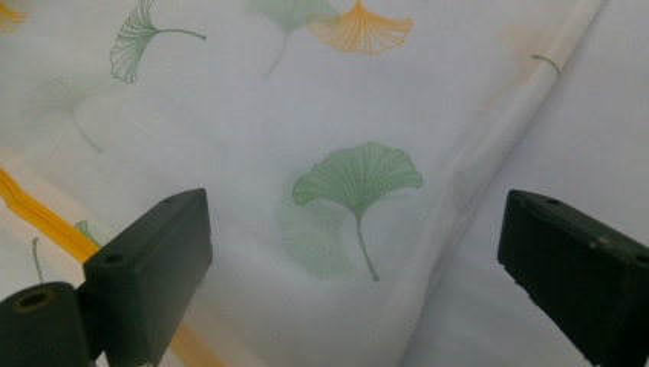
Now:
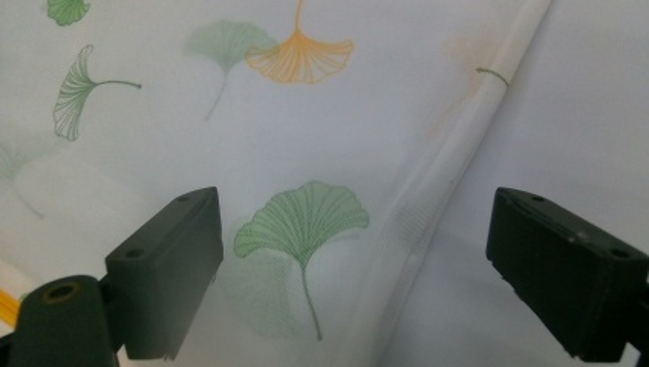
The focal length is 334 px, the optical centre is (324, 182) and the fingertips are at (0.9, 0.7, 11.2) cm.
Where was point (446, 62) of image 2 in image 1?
[502, 47]
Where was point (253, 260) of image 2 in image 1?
[310, 208]
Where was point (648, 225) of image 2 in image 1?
out of view
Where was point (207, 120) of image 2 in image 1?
[267, 77]
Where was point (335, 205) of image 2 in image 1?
[391, 166]
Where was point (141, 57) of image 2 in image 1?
[205, 10]
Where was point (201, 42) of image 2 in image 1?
[263, 3]
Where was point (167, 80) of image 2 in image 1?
[230, 35]
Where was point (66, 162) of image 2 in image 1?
[124, 103]
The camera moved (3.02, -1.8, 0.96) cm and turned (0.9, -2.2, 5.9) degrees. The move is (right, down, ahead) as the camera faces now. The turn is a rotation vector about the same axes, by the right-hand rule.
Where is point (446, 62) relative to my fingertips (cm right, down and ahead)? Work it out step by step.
In image 1: (502, 47)
Lens distortion: small
With the camera's turn undone = (502, 47) rotated by (-0.9, 2.2, -5.9) degrees = (503, 32)
Shift in x = 503 - 446 = 57 px
Pixels from centre = 503 - 324 = 179 px
Depth = (focal length · move right - pixels from centre · move ahead) / shift = (334 · 3.02 - 179 · 0.96) / 57 = (1008.68 - 171.84) / 57 = 836.84 / 57 = 14.7 cm
Right of the camera = (x - centre x) · depth / focal length = (446 - 324) · 14.7 / 334 = 5.4 cm
Down from the camera = (y - centre y) · depth / focal length = (62 - 182) · 14.7 / 334 = -5.3 cm
From the fingertips = (right, down, depth) - fingertips = (5.4, -5.3, 14.7) - (0.9, 0.7, 11.2) = (4.5, -6.0, 3.5) cm
Would the fingertips close on that exact spot? no
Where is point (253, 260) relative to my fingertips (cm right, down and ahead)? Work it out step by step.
In image 1: (310, 208)
Lens distortion: small
With the camera's turn undone = (310, 208) rotated by (-0.9, 2.2, -5.9) degrees = (326, 214)
Shift in x = 326 - 253 = 73 px
Pixels from centre = 326 - 324 = 2 px
Depth = (focal length · move right - pixels from centre · move ahead) / shift = (334 · 3.02 - 2 · 0.96) / 73 = (1008.68 - 1.92) / 73 = 1006.76 / 73 = 13.8 cm
Right of the camera = (x - centre x) · depth / focal length = (253 - 324) · 13.8 / 334 = -2.9 cm
Down from the camera = (y - centre y) · depth / focal length = (260 - 182) · 13.8 / 334 = 3.2 cm
From the fingertips = (right, down, depth) - fingertips = (-2.9, 3.2, 13.8) - (0.9, 0.7, 11.2) = (-3.8, 2.5, 2.6) cm
Would the fingertips close on that exact spot? no
